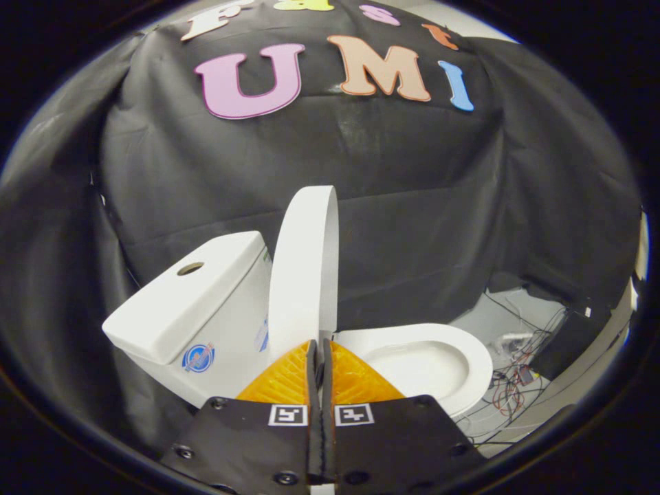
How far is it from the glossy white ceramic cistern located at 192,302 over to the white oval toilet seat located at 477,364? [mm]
535 mm

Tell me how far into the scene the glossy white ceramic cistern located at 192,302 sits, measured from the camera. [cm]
21.2 cm

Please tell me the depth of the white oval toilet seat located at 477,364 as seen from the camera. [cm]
34.0 cm

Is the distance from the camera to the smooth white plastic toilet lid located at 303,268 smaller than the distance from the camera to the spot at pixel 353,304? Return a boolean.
true

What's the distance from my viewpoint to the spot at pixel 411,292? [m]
0.848 m

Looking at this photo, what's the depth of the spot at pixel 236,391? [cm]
23.8 cm

